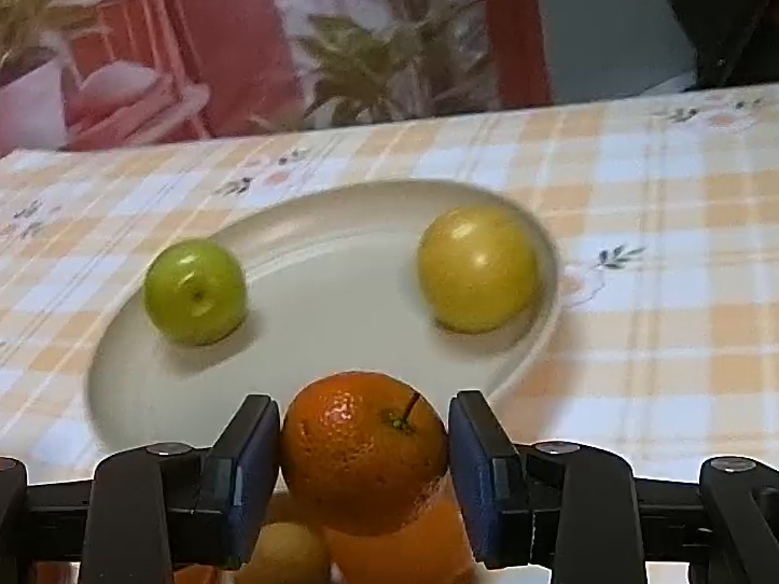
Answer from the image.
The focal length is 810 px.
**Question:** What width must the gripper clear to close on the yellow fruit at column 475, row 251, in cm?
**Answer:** ~4.5 cm

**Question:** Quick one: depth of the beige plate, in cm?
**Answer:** ~38.1 cm

